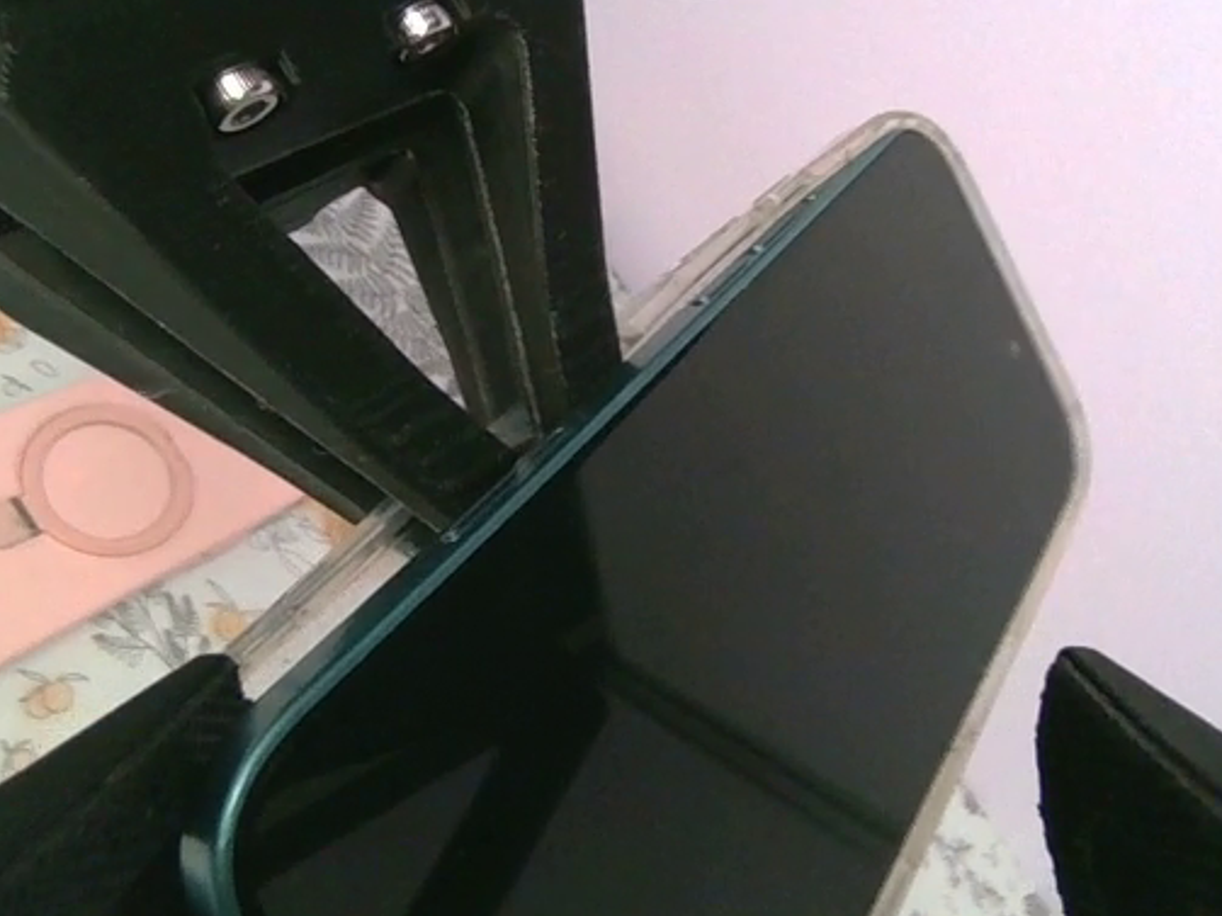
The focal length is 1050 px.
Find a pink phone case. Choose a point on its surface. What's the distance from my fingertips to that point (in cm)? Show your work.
Where the fingertips would meet: at (657, 721), depth: about 9.5 cm
Pink phone case: at (6, 523), depth: about 32.6 cm
Ahead = object depth - fingertip depth = 32.6 - 9.5 = 23.1 cm
Right of the fingertips: about -20.1 cm
Down from the fingertips: about 2.1 cm
Total distance = sqrt(ahead^2 + right^2 + down^2) = sqrt(23.1^2 + (-20.1)^2 + 2.1^2) = 30.7 cm
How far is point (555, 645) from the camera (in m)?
0.100
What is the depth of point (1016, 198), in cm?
49.9
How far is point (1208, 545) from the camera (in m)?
0.494
